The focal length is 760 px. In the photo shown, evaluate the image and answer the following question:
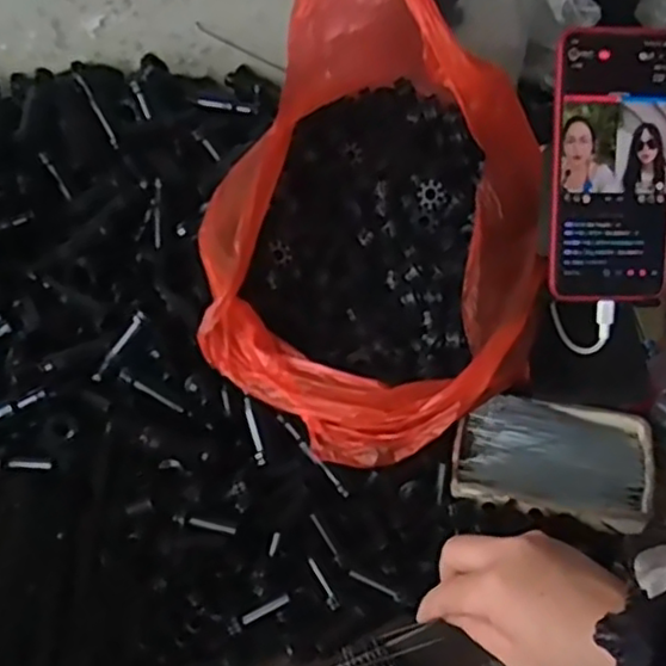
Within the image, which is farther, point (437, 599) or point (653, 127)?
point (653, 127)

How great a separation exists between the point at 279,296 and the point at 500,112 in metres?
0.187

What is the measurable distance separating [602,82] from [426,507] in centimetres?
28.6

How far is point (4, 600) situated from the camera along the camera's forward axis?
416 mm

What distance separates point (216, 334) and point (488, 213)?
18.9 centimetres

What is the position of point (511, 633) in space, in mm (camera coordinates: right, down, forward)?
(86, 145, 349)

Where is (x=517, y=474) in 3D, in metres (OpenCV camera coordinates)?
(0.120, 0.092, 0.480)

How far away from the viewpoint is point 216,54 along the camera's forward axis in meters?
0.719

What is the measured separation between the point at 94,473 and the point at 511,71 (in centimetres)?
50.3

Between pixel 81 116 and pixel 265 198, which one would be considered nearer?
pixel 265 198

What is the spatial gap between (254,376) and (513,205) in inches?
7.99

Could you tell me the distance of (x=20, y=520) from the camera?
0.446 metres

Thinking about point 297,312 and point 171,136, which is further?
point 171,136

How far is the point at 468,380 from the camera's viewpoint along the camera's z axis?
1.508 ft

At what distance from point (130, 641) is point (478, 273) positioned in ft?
0.955

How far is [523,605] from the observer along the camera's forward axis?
1.135ft

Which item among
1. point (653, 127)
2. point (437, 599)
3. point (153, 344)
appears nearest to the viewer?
point (437, 599)

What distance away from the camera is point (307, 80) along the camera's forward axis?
52.4 cm

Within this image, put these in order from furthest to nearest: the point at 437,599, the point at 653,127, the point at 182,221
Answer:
the point at 182,221 → the point at 653,127 → the point at 437,599

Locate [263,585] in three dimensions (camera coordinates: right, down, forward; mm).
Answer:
(-40, 148, 443)

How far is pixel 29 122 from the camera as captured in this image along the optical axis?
630mm

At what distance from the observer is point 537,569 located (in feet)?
1.157

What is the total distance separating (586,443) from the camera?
49.7 centimetres
